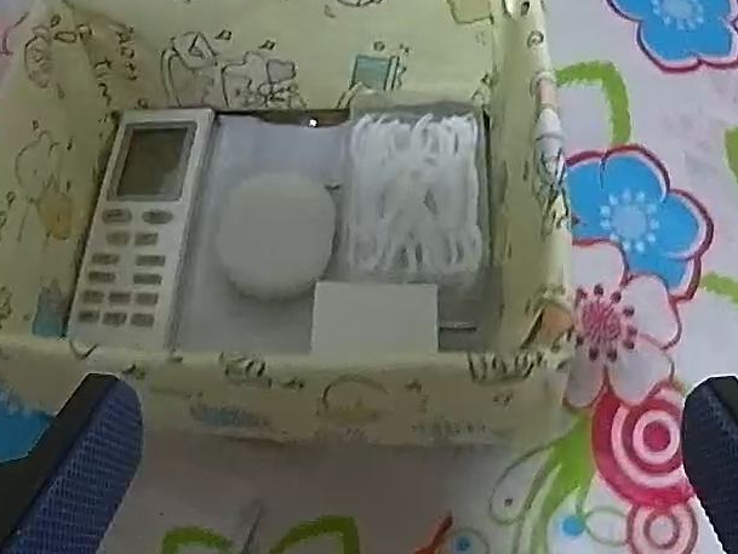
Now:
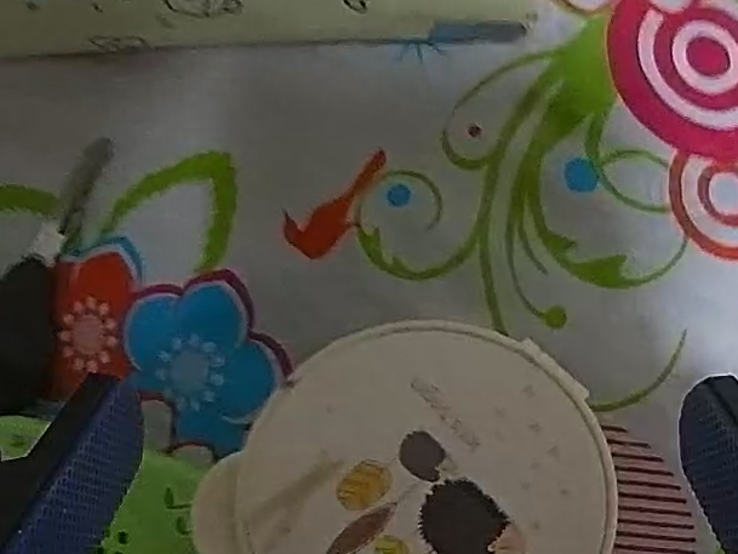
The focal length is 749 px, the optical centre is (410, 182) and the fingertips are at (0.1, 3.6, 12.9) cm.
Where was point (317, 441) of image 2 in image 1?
out of view
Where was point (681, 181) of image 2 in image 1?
[633, 524]
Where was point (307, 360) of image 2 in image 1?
out of view
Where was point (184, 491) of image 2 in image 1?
out of view
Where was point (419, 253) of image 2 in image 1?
out of view
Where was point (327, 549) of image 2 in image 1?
out of view
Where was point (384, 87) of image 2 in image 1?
[449, 472]
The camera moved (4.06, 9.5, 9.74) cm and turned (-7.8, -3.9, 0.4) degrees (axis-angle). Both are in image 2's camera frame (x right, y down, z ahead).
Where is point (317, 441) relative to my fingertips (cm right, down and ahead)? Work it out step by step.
Match in image 1: out of view, so can't triangulate
Depth ≈ 13.5 cm
Right of the camera ≈ -1.7 cm
Down from the camera ≈ 4.9 cm
From the fingertips = (right, down, depth) − fingertips = (-1.7, 4.9, 13.5) − (0.1, 3.6, 12.9) = (-1.8, 1.3, 0.6) cm
Between the fingers? maybe
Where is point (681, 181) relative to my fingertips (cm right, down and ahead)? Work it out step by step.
Match in image 1: (633, 524)
Lens distortion: too large to triangulate
Depth ≈ 16.6 cm
Right of the camera ≈ 6.3 cm
Down from the camera ≈ 0.0 cm
From the fingertips = (right, down, depth) − fingertips = (6.3, 0.0, 16.6) − (0.1, 3.6, 12.9) = (6.2, -3.6, 3.7) cm
Between the fingers? no
